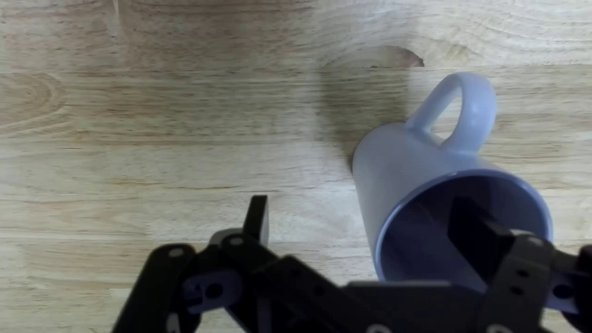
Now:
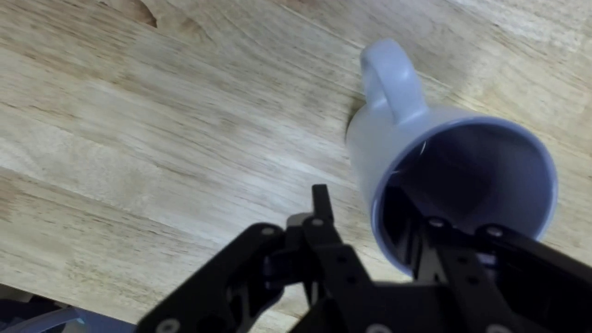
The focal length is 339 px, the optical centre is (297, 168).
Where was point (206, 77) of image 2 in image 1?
hidden
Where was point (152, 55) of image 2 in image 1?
[424, 93]
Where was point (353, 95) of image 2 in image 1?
out of view
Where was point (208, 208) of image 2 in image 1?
hidden
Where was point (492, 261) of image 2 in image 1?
on the gripper
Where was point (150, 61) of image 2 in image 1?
[423, 98]
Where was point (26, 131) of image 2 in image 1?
[325, 204]
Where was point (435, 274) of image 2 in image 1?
on the gripper
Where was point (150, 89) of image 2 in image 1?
hidden
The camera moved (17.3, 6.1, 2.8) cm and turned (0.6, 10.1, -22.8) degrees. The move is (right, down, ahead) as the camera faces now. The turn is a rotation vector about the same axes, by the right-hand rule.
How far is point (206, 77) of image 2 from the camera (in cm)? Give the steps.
Same point in image 1: hidden, so can't triangulate
Depth: about 25.6 cm
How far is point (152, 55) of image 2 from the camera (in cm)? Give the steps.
Same point in image 1: (424, 93)
Lens distortion: small
With the camera's turn undone = (424, 93) rotated by (-0.6, -10.1, 22.8) degrees = (378, 141)
Shift in x = 378 - 152 = 226 px
Pixels from centre = 378 - 297 = 81 px
Depth = (focal length * move right - pixels from centre * move ahead) / shift = (339 * 17.3 - 81 * 2.8) / 226 = (5864.7 - 226.8) / 226 = 5637.9 / 226 = 24.9 cm
